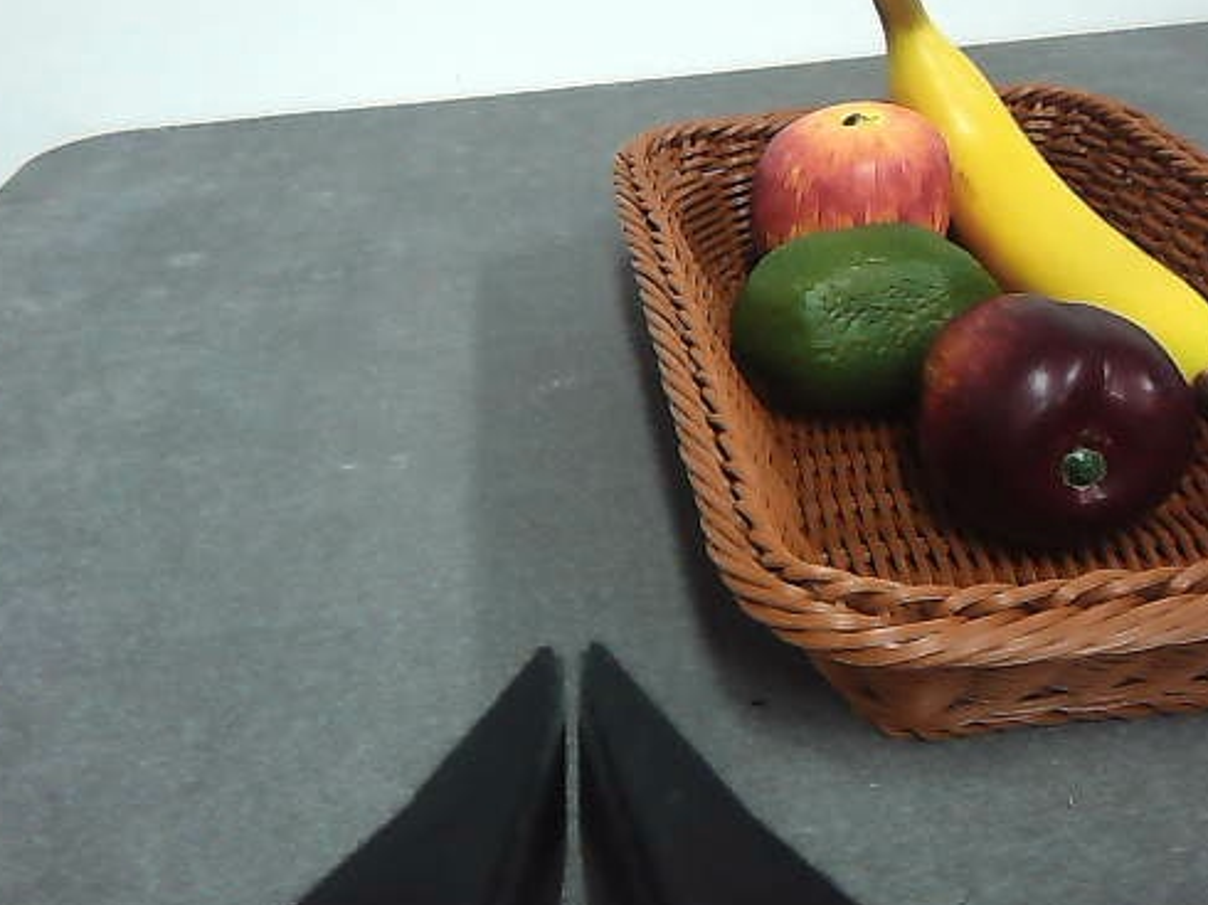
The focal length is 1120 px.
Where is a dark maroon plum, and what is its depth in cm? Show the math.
Location: (1056, 427)
Edges: (1033, 544), (1077, 304)
Apparent span = √((1077 - 1033)² + (544 - 304)²) = 244 px
Actual span ≈ 6.1 cm
Depth = focal length × actual span / apparent span = 1120 × 6.1 / 244 = 28.0 cm
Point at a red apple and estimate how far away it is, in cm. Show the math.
Location: (854, 163)
Edges: (752, 181), (948, 162)
Apparent span = √((948 - 752)² + (181 - 162)²) = 197 px
Actual span ≈ 6.4 cm
Depth = focal length × actual span / apparent span = 1120 × 6.4 / 197 = 36.4 cm
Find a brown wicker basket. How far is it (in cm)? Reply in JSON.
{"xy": [945, 632], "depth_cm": 20.4}
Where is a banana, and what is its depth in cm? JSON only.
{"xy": [1024, 223], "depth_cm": 36.4}
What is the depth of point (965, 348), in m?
0.287
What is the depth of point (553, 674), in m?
0.112
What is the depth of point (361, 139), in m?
0.648
